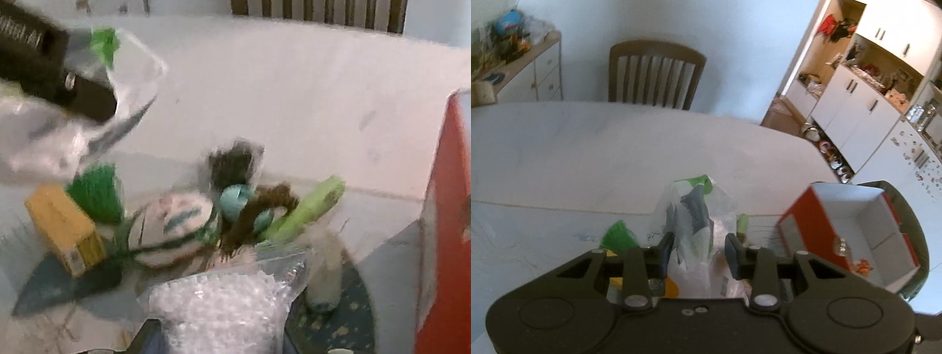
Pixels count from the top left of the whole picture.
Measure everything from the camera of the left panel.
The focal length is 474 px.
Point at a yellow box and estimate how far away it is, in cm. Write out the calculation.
Position in the image: (67, 230)
Edges: (46, 245), (83, 211)
Size in pixels = √((83 - 46)² + (245 - 211)²) = 50 px
True size ≈ 3.6 cm
Depth = focal length × true size / size in pixels = 474 × 3.6 / 50 = 34.1 cm
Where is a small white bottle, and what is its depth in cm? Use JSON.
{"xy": [329, 277], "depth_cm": 29.1}
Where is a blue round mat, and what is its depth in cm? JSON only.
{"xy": [345, 309], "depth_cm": 28.9}
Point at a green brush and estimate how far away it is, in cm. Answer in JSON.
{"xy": [99, 195], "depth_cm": 37.8}
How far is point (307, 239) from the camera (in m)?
0.33
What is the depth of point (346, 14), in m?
1.08
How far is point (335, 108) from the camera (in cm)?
44.1
